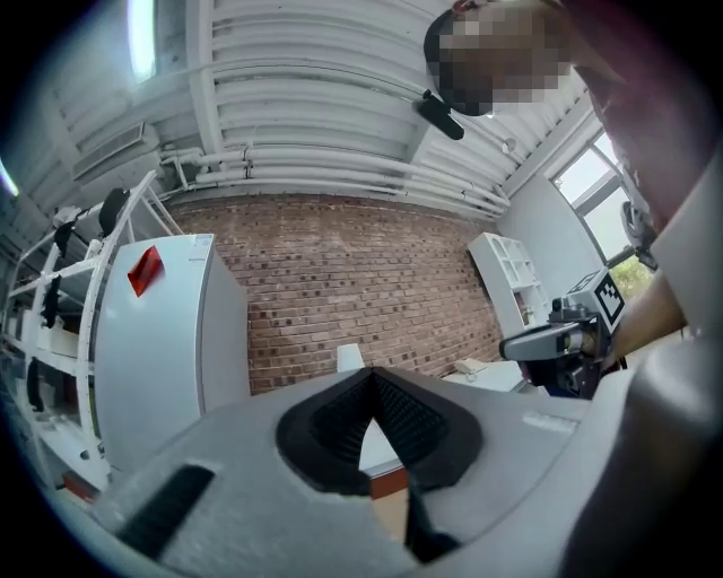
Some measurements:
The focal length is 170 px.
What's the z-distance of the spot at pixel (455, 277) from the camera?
158.4 cm
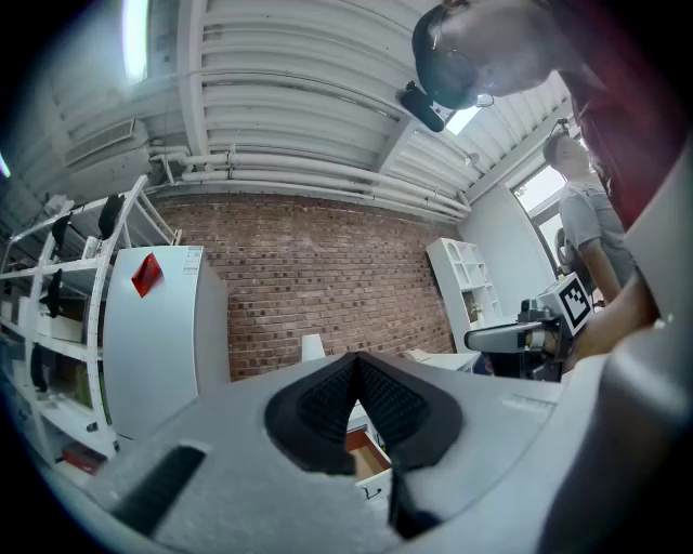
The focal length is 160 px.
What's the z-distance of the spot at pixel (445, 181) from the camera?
216.7 cm
